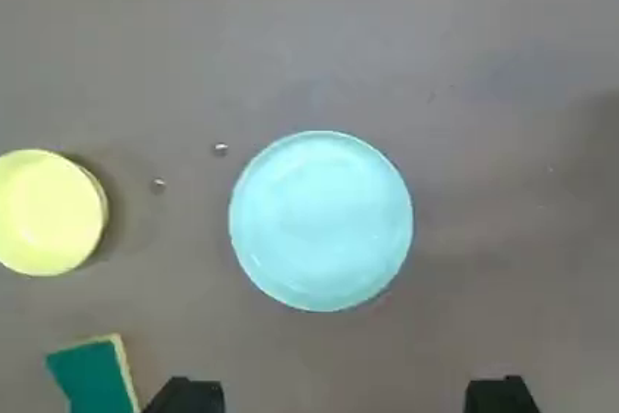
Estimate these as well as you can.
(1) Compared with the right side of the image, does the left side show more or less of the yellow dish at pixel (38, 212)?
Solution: More.
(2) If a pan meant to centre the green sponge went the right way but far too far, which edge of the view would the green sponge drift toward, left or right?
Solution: Right.
